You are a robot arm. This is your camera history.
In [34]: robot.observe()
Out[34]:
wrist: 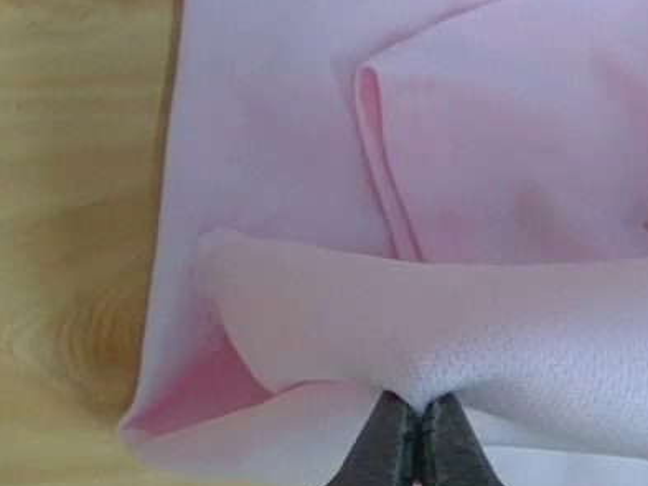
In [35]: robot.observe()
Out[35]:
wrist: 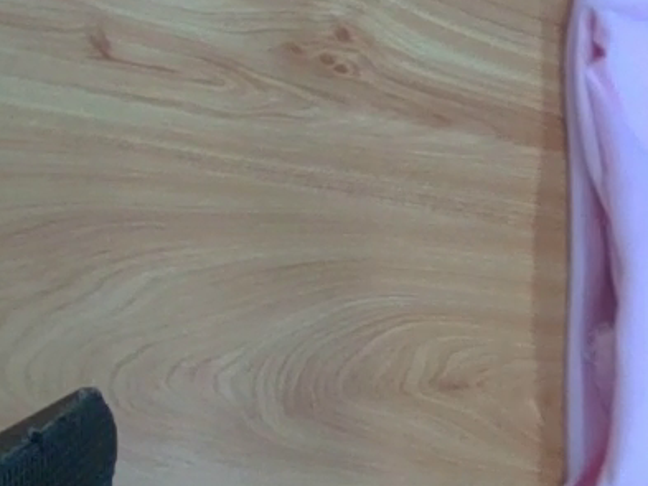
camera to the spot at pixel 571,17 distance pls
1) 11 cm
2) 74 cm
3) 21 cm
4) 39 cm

4

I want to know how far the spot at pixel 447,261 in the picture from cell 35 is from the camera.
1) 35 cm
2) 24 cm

1

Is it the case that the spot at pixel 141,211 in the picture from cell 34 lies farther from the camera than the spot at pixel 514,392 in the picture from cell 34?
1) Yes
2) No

1

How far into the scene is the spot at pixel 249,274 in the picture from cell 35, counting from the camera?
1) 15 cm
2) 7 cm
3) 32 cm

3

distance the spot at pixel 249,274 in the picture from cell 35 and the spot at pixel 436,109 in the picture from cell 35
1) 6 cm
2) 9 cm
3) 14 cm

2

